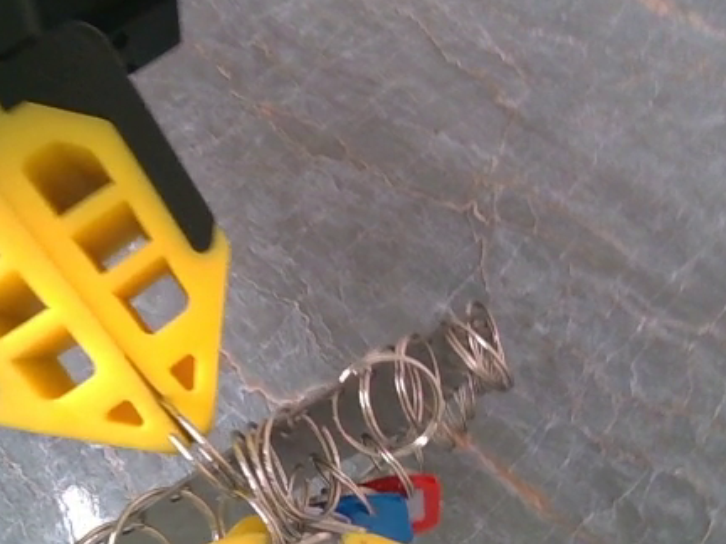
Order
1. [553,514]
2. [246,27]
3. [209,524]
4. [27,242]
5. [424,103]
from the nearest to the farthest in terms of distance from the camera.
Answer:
[27,242] < [209,524] < [553,514] < [424,103] < [246,27]

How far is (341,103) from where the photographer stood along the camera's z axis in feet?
1.142

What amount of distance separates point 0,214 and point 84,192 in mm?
18

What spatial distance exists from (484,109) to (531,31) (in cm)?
6.2

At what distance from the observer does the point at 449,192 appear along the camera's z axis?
1.012ft

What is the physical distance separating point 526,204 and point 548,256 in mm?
29

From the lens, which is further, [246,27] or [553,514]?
[246,27]

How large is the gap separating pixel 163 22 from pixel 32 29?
0.178 ft

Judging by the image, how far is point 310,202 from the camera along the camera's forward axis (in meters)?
0.313

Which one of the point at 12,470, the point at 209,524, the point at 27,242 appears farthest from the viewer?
the point at 12,470

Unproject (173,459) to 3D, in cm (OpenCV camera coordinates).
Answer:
(-7.4, 7.4, 24.9)

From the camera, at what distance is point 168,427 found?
0.367 ft

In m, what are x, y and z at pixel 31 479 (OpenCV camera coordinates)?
(-0.134, 0.083, 0.249)

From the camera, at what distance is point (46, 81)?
98 millimetres

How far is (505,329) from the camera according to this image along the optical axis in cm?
26.7

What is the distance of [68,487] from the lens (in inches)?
9.67

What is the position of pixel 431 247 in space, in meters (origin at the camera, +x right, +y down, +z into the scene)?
(0.029, -0.010, 0.293)

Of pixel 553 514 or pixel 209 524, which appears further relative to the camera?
pixel 553 514

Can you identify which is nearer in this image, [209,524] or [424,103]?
[209,524]

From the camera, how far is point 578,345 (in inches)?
10.27

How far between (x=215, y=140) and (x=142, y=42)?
0.199 metres

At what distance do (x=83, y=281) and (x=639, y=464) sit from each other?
20.4 cm

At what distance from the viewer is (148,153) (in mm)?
106
